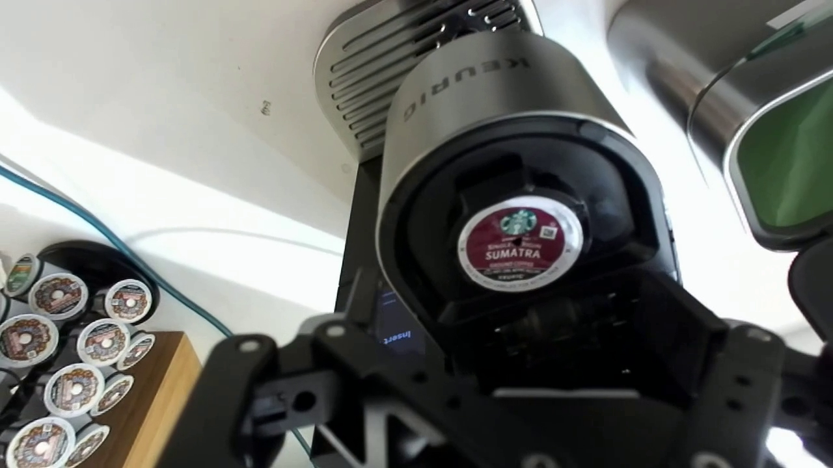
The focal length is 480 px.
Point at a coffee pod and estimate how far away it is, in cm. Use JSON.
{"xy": [519, 250], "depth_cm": 20.0}
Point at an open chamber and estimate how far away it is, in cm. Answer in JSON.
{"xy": [605, 195], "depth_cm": 19.4}
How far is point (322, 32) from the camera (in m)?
0.423
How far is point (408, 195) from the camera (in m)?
0.183
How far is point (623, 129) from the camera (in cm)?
16.9
